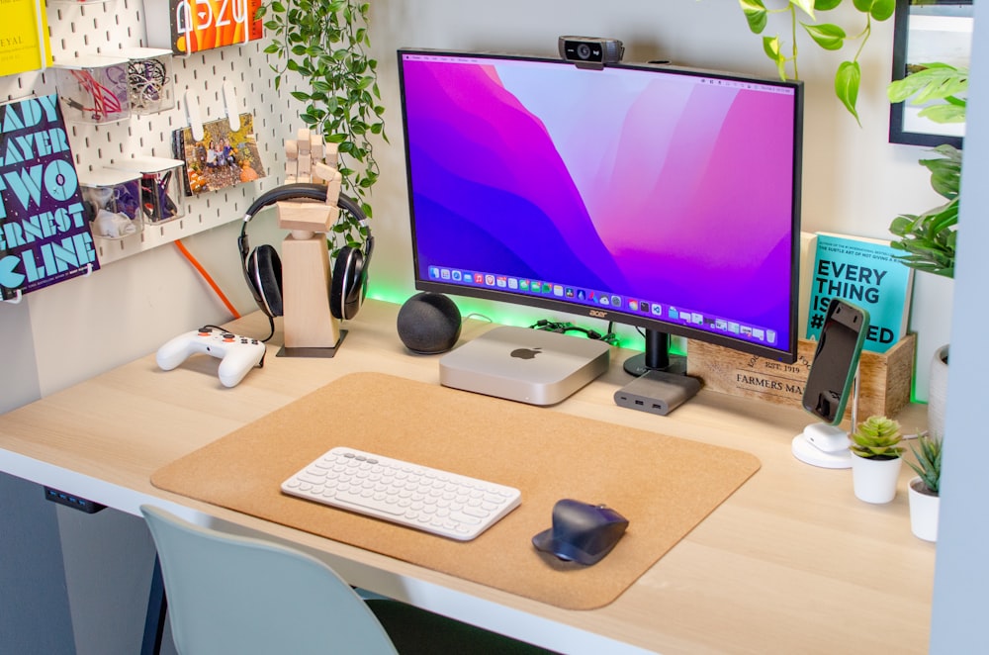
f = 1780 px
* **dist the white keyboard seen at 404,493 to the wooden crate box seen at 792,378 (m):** 0.6
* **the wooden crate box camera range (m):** 2.4
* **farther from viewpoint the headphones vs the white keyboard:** headphones
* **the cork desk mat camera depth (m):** 2.3
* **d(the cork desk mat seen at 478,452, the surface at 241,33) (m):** 0.8
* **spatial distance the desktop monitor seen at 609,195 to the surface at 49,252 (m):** 0.8
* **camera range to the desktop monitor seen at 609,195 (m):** 2.4
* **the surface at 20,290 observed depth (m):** 2.4
